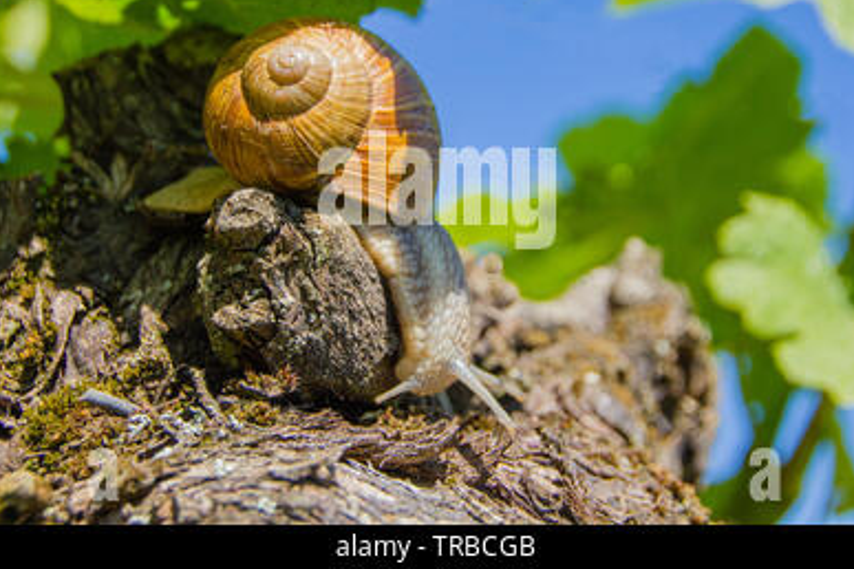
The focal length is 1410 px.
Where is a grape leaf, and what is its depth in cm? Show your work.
Pixel: (680, 170)
Endpoints: (515, 278), (795, 93)
Span in the image = sqrt((795 - 515)^2 + (278 - 93)^2) = 336 px
True span ≈ 8.5 cm
Depth = focal length * true span / span in the image = 1410 * 8.5 / 336 = 35.7 cm
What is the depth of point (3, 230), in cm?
24.0
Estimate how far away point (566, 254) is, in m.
0.35
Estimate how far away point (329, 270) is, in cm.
22.5
